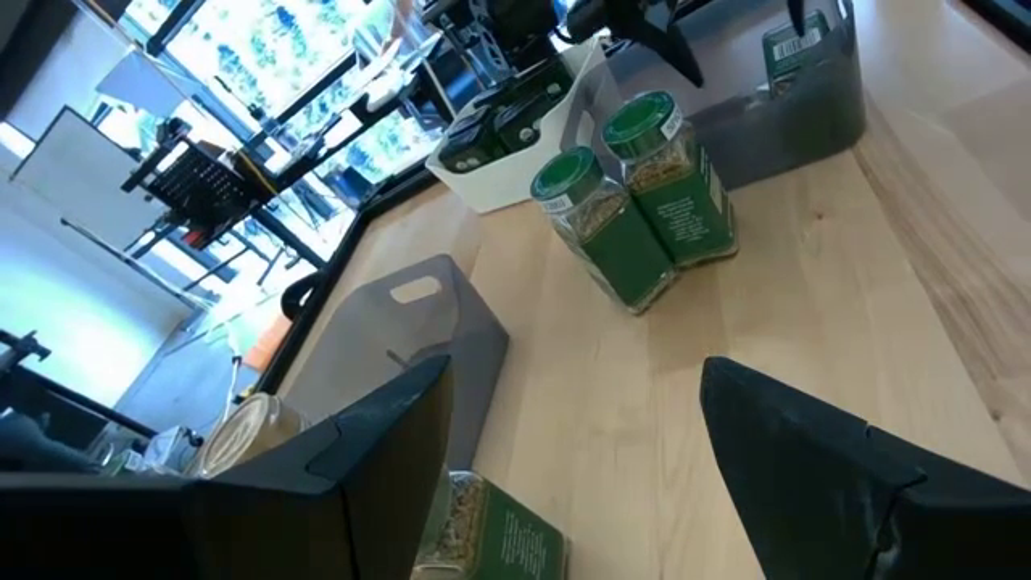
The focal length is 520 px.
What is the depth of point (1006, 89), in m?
0.29
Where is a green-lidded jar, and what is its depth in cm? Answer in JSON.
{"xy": [600, 224], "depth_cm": 30.3}
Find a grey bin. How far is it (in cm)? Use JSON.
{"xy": [416, 314], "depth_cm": 44.2}
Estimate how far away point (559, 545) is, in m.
0.25
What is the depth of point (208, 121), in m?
2.76
